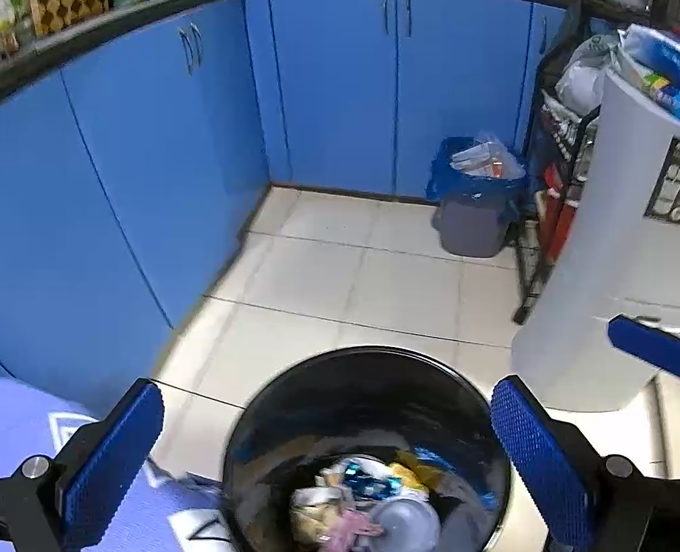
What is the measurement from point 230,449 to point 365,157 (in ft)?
3.77

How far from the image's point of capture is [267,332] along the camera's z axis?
101.5 centimetres

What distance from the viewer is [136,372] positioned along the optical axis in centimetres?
82.2

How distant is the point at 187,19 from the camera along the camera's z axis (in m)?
0.73

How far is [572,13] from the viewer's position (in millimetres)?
723

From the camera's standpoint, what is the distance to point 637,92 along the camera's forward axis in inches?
15.57

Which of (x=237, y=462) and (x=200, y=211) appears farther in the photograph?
(x=200, y=211)

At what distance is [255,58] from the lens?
3.617ft

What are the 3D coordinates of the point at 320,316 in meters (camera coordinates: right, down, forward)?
(-0.050, 0.107, 1.045)

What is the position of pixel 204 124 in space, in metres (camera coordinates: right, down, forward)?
(-0.340, -0.382, 0.917)

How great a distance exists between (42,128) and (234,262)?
77.3 centimetres

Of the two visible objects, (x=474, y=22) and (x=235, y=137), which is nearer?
(x=474, y=22)

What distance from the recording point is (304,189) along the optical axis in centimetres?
147.2

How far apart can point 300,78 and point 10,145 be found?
900 mm

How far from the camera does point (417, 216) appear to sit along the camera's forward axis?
1.33 metres

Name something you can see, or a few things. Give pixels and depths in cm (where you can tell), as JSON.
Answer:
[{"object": "trash", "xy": [364, 517], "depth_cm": 38.4}, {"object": "pale round lid", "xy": [406, 530], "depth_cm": 40.5}, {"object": "black round bin", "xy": [464, 377]}, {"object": "white appliance", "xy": [646, 274], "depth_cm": 50.6}]

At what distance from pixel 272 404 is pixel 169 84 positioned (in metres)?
0.74

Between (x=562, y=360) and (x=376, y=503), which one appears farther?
(x=562, y=360)
